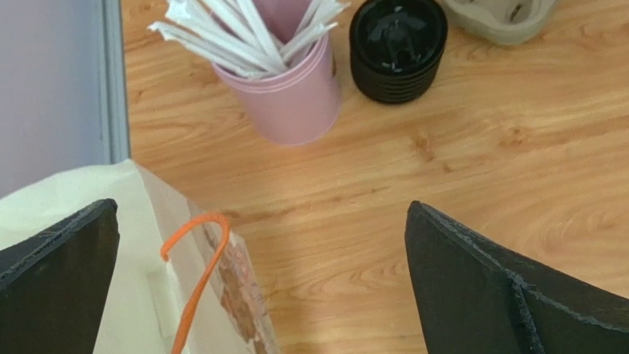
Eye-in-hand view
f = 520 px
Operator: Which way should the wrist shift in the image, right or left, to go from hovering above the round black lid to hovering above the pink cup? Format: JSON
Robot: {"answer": "left"}
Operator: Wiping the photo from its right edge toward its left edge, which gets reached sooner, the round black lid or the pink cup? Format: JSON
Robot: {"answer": "the round black lid"}
